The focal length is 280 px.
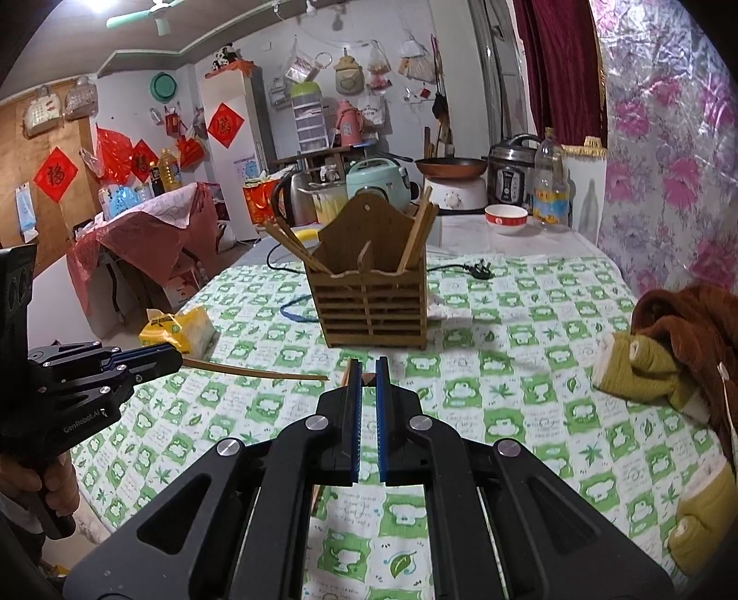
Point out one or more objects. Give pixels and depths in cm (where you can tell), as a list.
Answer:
- bowl (507, 219): 63.9 cm
- brown plush toy (683, 360)

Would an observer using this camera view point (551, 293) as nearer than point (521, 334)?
No

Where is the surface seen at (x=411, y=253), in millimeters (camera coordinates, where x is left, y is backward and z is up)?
(-44, -298, 44)

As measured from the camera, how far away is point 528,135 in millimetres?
750

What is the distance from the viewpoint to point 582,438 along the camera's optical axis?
20.4cm

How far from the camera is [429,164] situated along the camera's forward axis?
806 millimetres

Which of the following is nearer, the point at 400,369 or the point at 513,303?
the point at 400,369

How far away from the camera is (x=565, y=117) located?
0.638 m

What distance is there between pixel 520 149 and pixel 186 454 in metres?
1.114

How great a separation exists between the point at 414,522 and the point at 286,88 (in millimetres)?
2877

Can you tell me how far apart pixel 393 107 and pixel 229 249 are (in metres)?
2.036

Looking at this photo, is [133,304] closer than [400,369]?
No

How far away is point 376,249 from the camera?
374 mm

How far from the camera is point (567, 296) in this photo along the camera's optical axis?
0.406 meters

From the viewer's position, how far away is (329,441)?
7.4cm

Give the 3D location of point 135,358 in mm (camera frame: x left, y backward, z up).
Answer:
(153, -135, -41)

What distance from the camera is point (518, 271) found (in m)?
0.492

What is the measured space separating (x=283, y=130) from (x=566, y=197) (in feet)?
8.169
